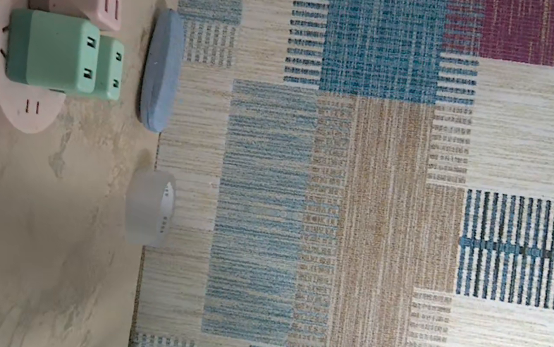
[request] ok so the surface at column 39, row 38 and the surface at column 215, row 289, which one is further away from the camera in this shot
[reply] The surface at column 215, row 289, it's more distant.
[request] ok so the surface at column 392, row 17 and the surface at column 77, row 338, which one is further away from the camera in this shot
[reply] The surface at column 392, row 17, it's more distant.
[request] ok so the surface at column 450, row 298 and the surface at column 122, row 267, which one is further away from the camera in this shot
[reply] The surface at column 450, row 298, it's more distant.
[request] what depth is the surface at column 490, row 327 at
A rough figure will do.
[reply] 759 mm or so.
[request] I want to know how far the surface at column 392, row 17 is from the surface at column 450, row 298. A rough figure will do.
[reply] My estimate is 438 mm.
